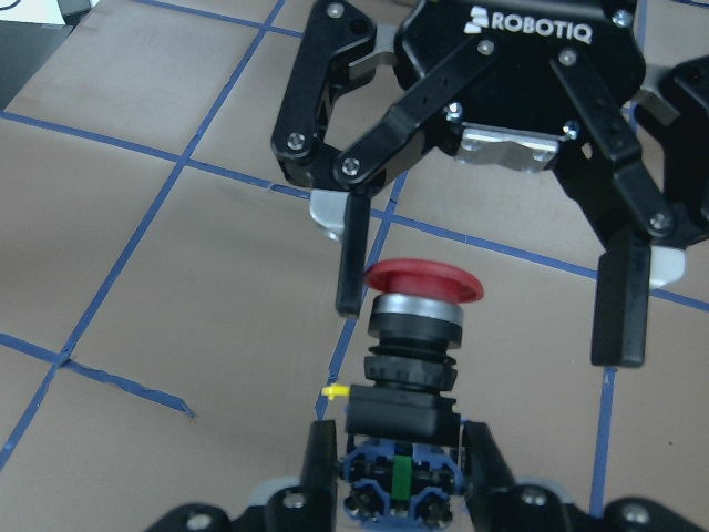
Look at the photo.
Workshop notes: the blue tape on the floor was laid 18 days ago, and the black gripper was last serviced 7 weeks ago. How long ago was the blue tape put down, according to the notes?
18 days ago
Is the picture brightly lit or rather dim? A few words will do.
Rather dim, but clear enough
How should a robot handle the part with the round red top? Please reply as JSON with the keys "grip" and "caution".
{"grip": "Hold it by the dark body below the red top", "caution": "Avoid pressing down on the red top by accident"}
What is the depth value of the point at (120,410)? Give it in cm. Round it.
~45 cm.
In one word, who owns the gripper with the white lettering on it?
Unknown
